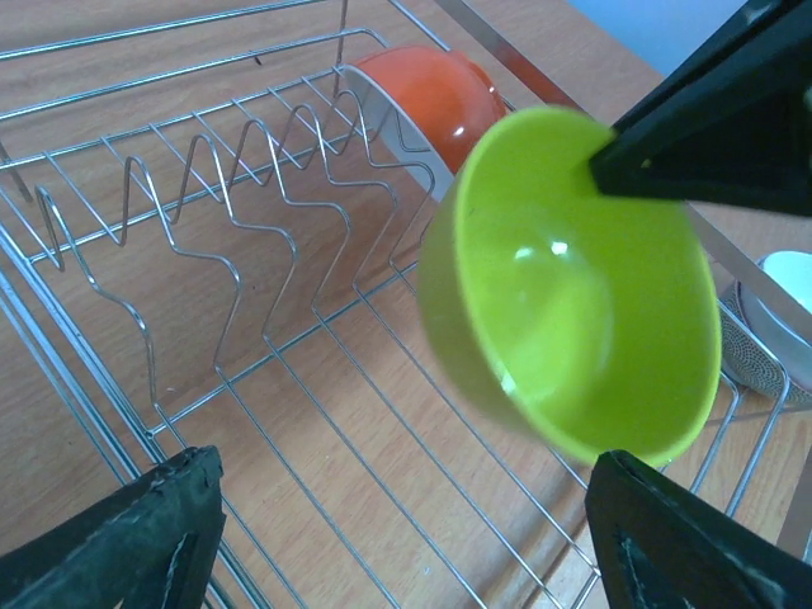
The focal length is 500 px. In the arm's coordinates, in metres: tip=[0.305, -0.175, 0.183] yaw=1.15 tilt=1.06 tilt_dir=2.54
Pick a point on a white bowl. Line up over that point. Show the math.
White bowl: pixel (788, 267)
Spot straight below the gripper: (294, 562)
Gap right in the image ≈ 0.333 m
Gap up in the image ≈ 0.206 m
Image right, in the arm's axes = (cos(yaw), sin(yaw)) = (cos(1.15), sin(1.15)) = (0.408, 0.913)
Image up, in the arm's axes = (-sin(yaw), cos(yaw)) = (-0.913, 0.408)
Move = gap right × image right + gap up × image up = 0.333 × (0.408, 0.913) + 0.206 × (-0.913, 0.408) = (-0.052, 0.388) m
New position = tip + move = (0.305, -0.175) + (-0.052, 0.388) = (0.253, 0.213) m
Distance to move = √((-0.052)² + 0.388²) = 0.391 m
Already lined up (within 0.02 m)? 0.391 ≥ 0.02, so no
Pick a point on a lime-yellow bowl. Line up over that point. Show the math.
Lime-yellow bowl: pixel (567, 297)
Spot straight below the gripper: (294, 562)
Gap right in the image ≈ 0.081 m
Gap up in the image ≈ 0.088 m
Image right, in the arm's axes = (cos(yaw), sin(yaw)) = (cos(1.15), sin(1.15)) = (0.408, 0.913)
Image up, in the arm's axes = (-sin(yaw), cos(yaw)) = (-0.913, 0.408)
Move = gap right × image right + gap up × image up = 0.081 × (0.408, 0.913) + 0.088 × (-0.913, 0.408) = (-0.047, 0.110) m
New position = tip + move = (0.305, -0.175) + (-0.047, 0.110) = (0.258, -0.065) m
Distance to move = √((-0.047)² + 0.110²) = 0.120 m
Already lined up (within 0.02 m)? 0.120 ≥ 0.02, so no
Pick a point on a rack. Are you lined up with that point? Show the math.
Rack: pixel (277, 170)
Spot straight below the gripper: (294, 562)
Gap right in the image ≈ -0.046 m
Gap up in the image ≈ 0.242 m
Image right, in the arm's axes = (cos(yaw), sin(yaw)) = (cos(1.15), sin(1.15)) = (0.408, 0.913)
Image up, in the arm's axes = (-sin(yaw), cos(yaw)) = (-0.913, 0.408)
Move = gap right × image right + gap up × image up = -0.046 × (0.408, 0.913) + 0.242 × (-0.913, 0.408) = (-0.240, 0.057) m
New position = tip + move = (0.305, -0.175) + (-0.240, 0.057) = (0.065, -0.118) m
Distance to move = √((-0.240)² + 0.057²) = 0.247 m
Lined up (within 0.02 m)? 0.247 ≥ 0.02, so no
